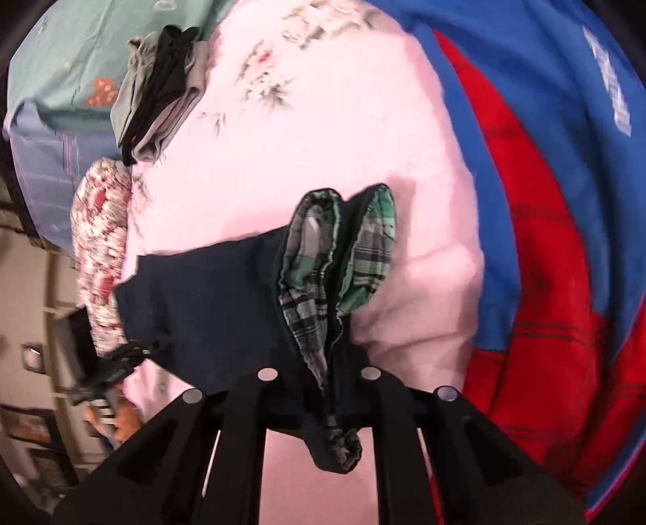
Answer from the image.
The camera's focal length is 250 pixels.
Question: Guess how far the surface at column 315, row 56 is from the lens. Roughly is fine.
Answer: 0.17 m.

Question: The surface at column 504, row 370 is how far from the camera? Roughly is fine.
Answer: 0.07 m.

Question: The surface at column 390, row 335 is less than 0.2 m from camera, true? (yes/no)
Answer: Yes.

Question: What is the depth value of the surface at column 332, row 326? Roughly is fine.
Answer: 0.10 m.

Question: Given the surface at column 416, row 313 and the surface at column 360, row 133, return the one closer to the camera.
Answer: The surface at column 416, row 313.

